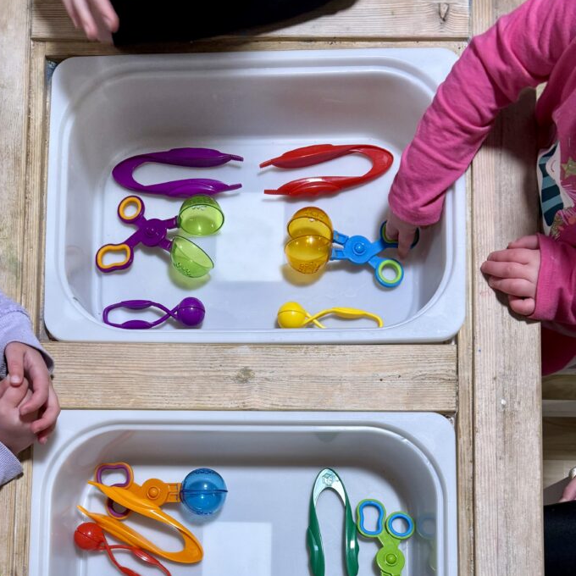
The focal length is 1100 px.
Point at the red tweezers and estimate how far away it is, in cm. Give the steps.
Location: (327, 180)
Opposite edges: (259, 165), (391, 158)
Size in the image = sqrt((391 - 259)^2 + (165 - 158)^2) = 132 px
Physical size ≈ 14.7 cm
Depth = focal length * physical size / size in the image = 1100 * 14.7 / 132 = 122.5 cm
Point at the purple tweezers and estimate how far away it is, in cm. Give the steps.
Location: (179, 162)
Opposite edges: (113, 174), (243, 158)
Size in the image = sqrt((243 - 113)^2 + (174 - 158)^2) = 131 px
Physical size ≈ 14.7 cm
Depth = focal length * physical size / size in the image = 1100 * 14.7 / 131 = 123.4 cm
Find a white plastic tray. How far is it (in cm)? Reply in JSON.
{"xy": [240, 570], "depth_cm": 118.4}
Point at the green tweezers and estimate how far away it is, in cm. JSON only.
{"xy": [315, 532], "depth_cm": 117.0}
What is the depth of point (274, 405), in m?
1.07
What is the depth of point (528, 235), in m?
1.06
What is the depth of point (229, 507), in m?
1.20
